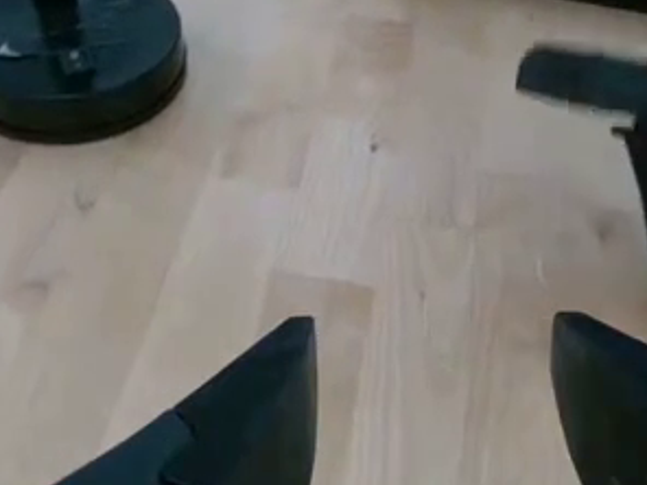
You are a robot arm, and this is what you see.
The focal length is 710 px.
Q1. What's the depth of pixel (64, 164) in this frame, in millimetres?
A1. Around 366 millimetres.

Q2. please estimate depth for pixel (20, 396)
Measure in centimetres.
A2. Around 29.0 centimetres.

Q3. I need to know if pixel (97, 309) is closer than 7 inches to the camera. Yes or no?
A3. No.

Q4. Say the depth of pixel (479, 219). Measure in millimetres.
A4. Around 363 millimetres.

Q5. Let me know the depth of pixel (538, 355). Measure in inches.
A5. Around 12.4 inches.

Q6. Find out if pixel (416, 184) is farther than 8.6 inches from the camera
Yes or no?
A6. Yes.

